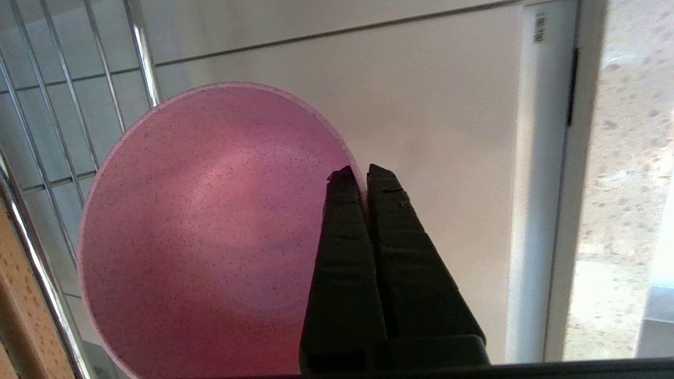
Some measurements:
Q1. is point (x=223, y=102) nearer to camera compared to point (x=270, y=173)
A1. Yes

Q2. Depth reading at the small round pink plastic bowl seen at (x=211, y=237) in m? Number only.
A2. 0.187

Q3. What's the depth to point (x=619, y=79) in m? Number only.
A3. 0.179

